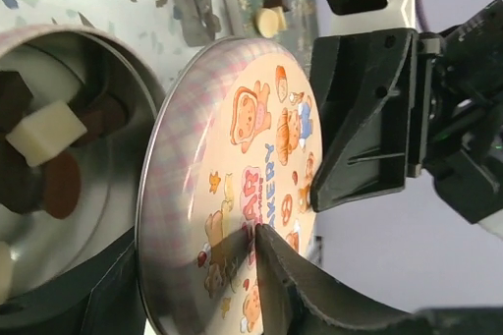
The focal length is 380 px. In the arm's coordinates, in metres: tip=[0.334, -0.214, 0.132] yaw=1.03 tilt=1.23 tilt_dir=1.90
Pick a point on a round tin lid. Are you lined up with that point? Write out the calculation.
Round tin lid: at (233, 159)
Spot straight below the gripper: (204, 228)
Error right in the picture ≈ -0.011 m, after correcting for the viewing angle (in raw pixels, the point is right of the landing spot)
Error up in the picture ≈ 0.027 m
Picture right, in the arm's axes = (cos(yaw), sin(yaw)) = (cos(1.03), sin(1.03)) = (0.515, 0.857)
Picture up, in the arm's axes = (-sin(yaw), cos(yaw)) = (-0.857, 0.515)
Move = error right * picture right + error up * picture up = -0.011 * (0.515, 0.857) + 0.027 * (-0.857, 0.515) = (-0.029, 0.004) m
Target = tip + move = (0.334, -0.214) + (-0.029, 0.004) = (0.305, -0.210) m
Distance to move = sqrt((-0.029)^2 + 0.004^2) = 0.029 m
Lined up (within 0.02 m)? 0.029 >= 0.02, so no
